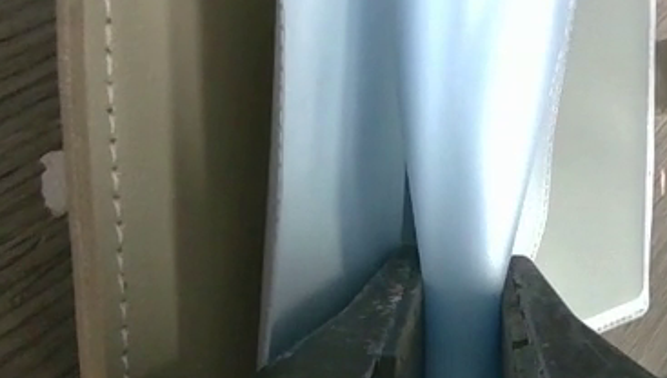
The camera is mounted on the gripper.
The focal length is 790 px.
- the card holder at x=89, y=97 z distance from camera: 4 inches.
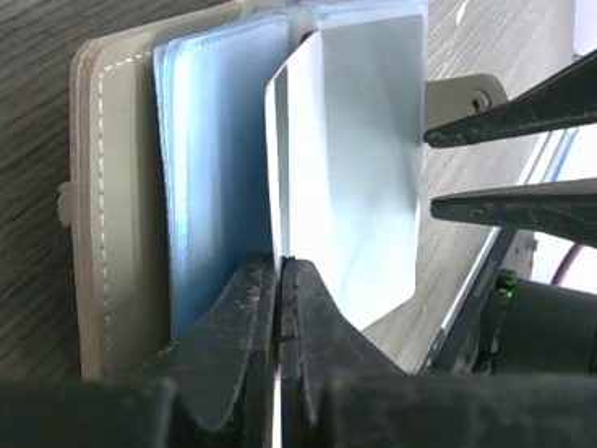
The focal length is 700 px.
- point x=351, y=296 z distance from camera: 8 inches.
